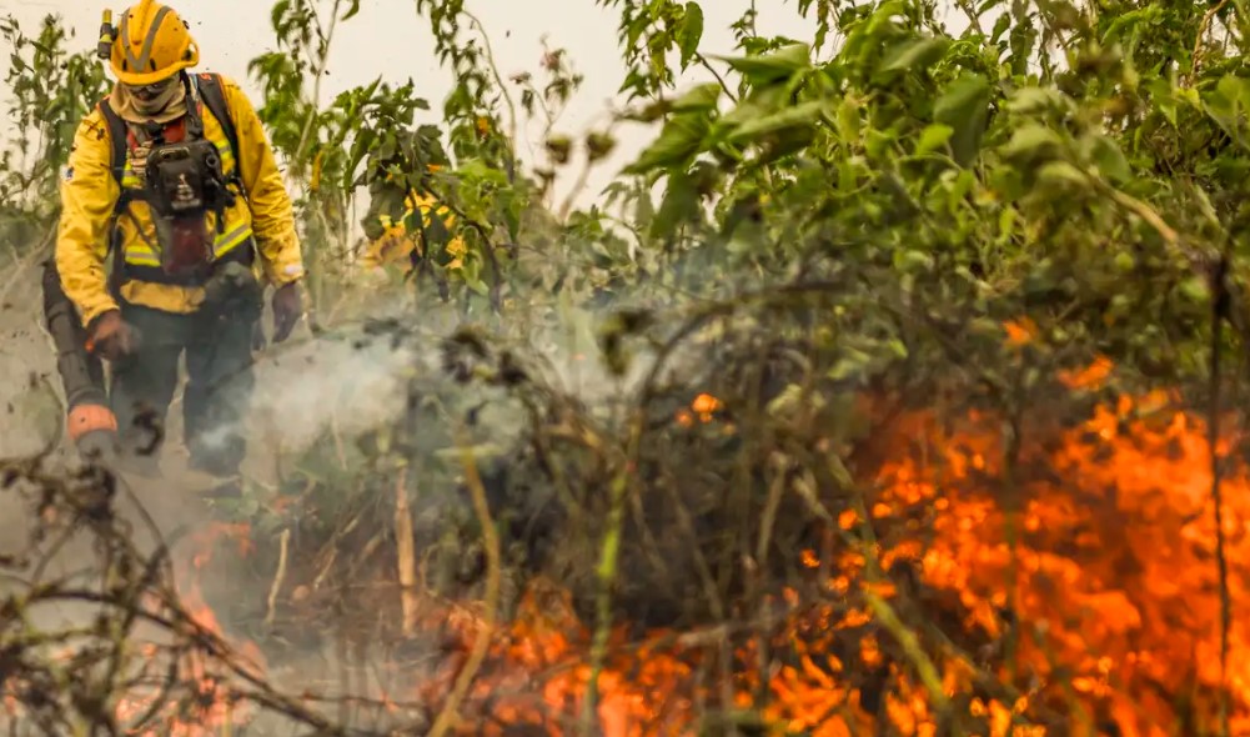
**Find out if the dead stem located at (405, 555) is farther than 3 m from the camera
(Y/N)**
Y.

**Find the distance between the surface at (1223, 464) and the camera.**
It's roughly 4.01 m from the lens.

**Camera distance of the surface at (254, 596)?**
Looks like 4.62 m.

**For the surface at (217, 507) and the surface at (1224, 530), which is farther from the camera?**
The surface at (217, 507) lies farther out.

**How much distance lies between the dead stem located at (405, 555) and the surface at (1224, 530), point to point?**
Around 1.82 m, point to point.

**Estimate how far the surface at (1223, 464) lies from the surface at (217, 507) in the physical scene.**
2.49 m

